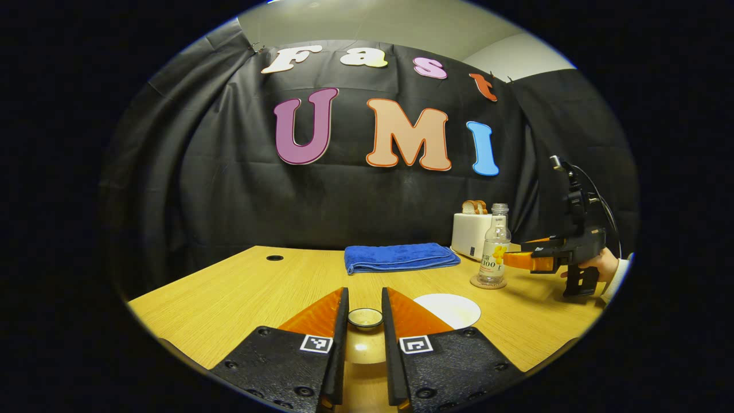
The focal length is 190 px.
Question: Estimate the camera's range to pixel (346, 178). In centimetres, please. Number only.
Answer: 61.6

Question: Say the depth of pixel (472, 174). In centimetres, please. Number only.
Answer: 68.0

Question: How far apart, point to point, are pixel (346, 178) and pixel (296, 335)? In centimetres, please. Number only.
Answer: 58.6

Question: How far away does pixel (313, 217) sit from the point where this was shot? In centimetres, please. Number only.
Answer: 62.3

